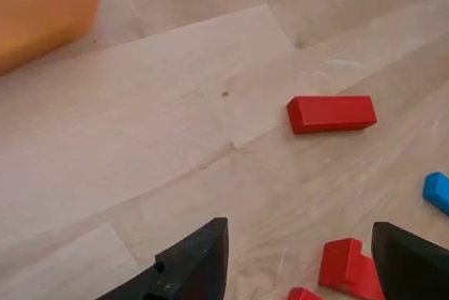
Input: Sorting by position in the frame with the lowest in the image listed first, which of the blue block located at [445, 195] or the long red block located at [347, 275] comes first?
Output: The long red block.
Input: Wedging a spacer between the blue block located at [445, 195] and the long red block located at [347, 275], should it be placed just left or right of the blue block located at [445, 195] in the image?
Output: Left.
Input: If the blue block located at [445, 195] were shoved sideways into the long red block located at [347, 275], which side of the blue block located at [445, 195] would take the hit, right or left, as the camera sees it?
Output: Left.
